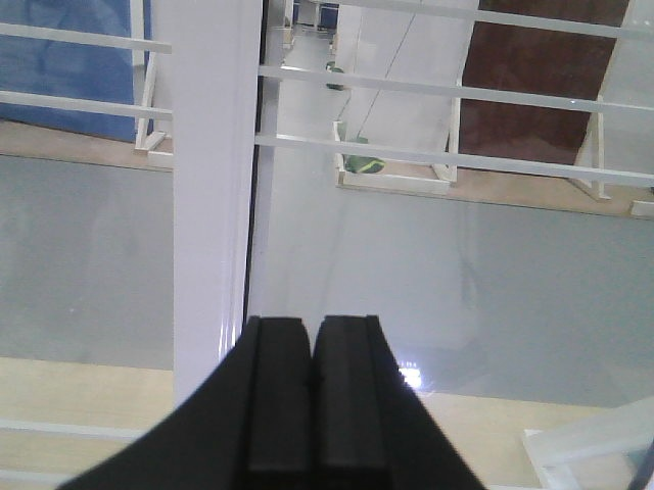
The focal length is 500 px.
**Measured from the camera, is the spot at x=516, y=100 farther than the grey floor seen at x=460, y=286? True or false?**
False.

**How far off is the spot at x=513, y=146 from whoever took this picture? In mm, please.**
Estimated at 492 millimetres.

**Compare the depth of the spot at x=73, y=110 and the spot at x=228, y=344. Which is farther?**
That's the spot at x=228, y=344.

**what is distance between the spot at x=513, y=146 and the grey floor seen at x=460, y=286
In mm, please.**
Best guess: 168 millimetres.

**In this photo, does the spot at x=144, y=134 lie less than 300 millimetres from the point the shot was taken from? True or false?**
False.

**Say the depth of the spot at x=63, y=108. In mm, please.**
Roughly 500 millimetres.

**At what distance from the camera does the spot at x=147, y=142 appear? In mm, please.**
Looks like 513 millimetres.

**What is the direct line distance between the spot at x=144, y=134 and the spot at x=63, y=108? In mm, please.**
That's roughly 80 millimetres.

